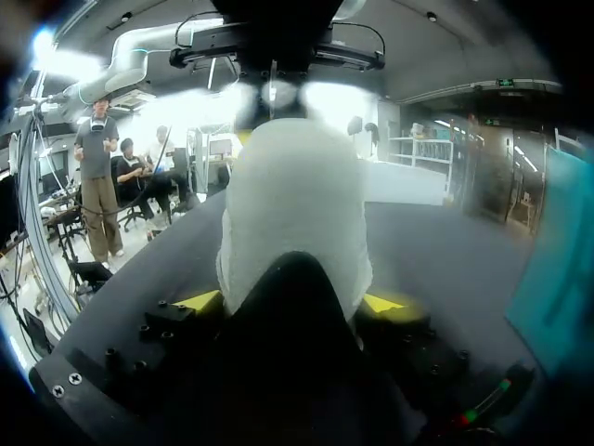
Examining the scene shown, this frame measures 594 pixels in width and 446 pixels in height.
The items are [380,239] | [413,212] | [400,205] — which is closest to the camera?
[380,239]

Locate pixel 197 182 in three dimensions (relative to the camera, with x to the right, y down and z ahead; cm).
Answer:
(-106.9, -49.2, 202.9)

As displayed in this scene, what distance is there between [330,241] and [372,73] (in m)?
5.560

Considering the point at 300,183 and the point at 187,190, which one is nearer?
the point at 300,183

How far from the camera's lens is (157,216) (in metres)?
2.444

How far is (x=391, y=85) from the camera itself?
11.233 feet

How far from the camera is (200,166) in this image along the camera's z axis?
1.950m

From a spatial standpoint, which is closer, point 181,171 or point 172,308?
point 172,308

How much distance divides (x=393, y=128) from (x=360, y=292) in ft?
17.763

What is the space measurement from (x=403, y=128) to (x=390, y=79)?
52.97 inches

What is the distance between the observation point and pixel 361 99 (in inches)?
152.50

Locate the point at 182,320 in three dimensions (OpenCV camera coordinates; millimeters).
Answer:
(-43, 37, 63)

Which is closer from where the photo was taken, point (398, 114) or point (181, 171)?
point (181, 171)

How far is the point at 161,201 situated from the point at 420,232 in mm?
2521

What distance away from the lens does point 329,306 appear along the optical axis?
0.067m

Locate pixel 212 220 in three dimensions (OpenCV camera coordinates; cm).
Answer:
(-13.2, -0.8, 31.2)

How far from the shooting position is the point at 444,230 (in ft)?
0.900

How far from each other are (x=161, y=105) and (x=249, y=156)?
5.506 metres

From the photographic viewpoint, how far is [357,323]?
87 millimetres

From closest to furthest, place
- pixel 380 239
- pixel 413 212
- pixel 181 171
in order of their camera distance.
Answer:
pixel 380 239 → pixel 413 212 → pixel 181 171

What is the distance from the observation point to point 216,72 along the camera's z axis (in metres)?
3.337

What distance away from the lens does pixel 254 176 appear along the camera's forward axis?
7.1 cm

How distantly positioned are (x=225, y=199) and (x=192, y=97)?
474.3 centimetres
